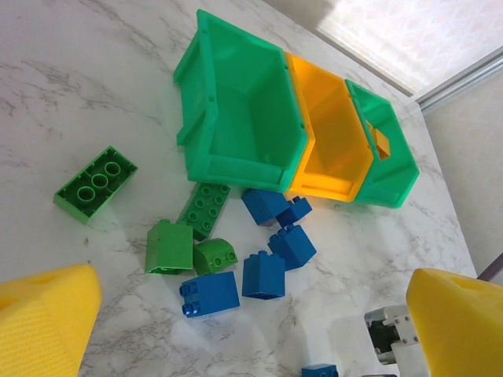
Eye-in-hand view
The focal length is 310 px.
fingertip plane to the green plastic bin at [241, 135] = 307 mm
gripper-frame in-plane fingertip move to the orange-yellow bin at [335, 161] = 116 mm to the right and 113 mm down
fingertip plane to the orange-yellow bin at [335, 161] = 338 mm
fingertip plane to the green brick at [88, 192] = 145 mm
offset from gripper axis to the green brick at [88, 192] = 136 mm to the left and 54 mm down
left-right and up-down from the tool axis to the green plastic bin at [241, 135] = 18 mm to the left and 64 mm down
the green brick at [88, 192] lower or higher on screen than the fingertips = higher
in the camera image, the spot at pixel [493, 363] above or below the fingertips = below
